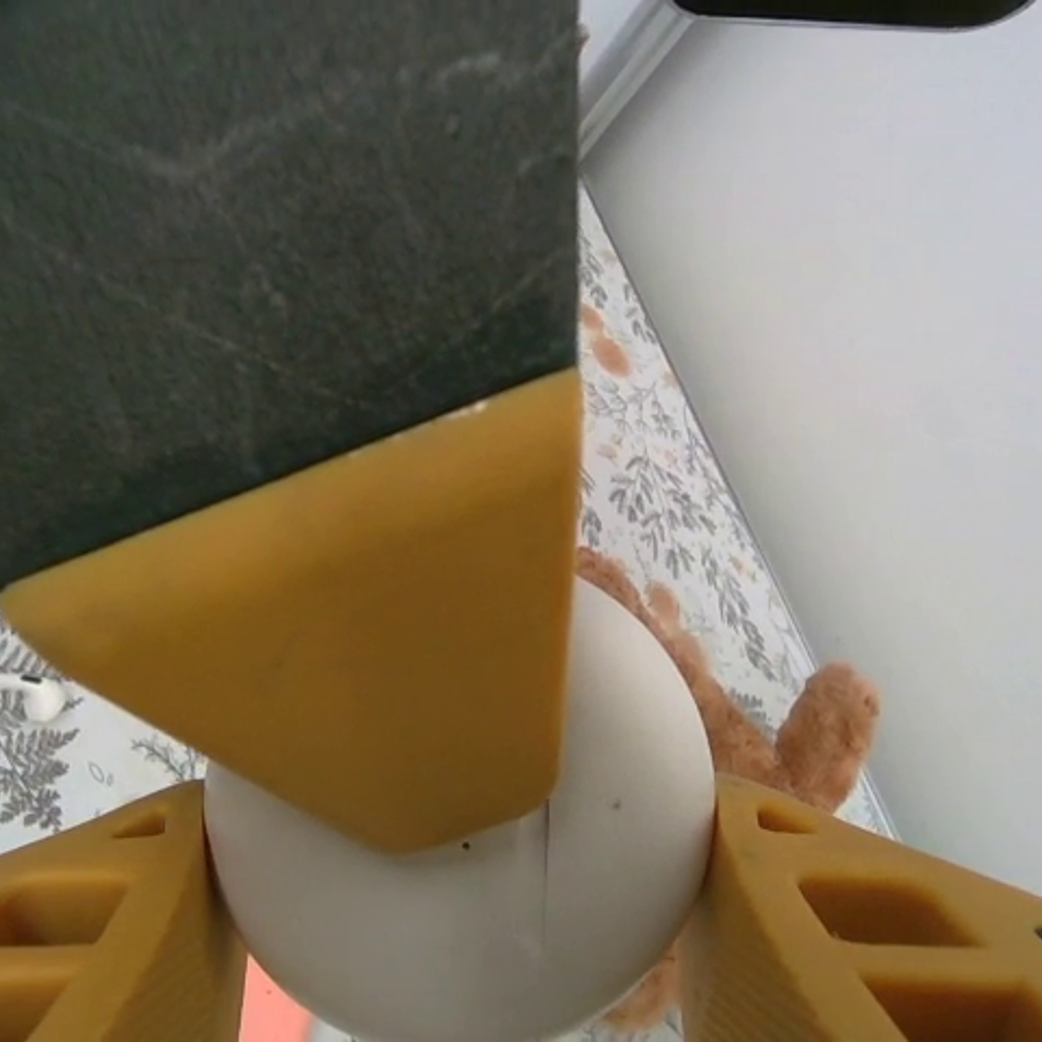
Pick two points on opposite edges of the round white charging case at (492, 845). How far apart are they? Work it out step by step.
Physical span: about 4.7 cm
Endpoints: (258, 963), (707, 739)
Span in pixels = sqrt((707 - 258)^2 + (963 - 739)^2) = 502 px
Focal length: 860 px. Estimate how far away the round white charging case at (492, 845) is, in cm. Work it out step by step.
Distance from the camera = focal length * physical span / span in pixels = 860 * 4.7 / 502 = 8.1 cm
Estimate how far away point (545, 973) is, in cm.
7.6
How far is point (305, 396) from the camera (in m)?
0.049
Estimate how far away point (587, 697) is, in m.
0.076
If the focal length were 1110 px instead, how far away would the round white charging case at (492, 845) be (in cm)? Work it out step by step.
Distance from the camera = focal length * physical span / span in pixels = 1110 * 4.7 / 502 = 10.4 cm
